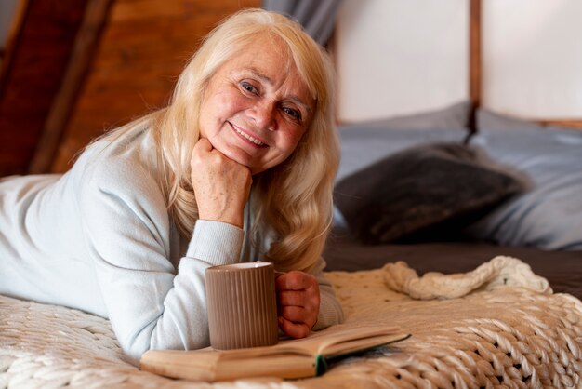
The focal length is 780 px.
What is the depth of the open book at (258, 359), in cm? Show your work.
Edge pixels: (141, 368), (409, 336)
Real size ≈ 32.9 cm
Size in pixels = √((409 - 141)² + (368 - 336)²) = 270 px
Distance = focal length × real size / size in pixels = 780 × 32.9 / 270 = 95.0 cm
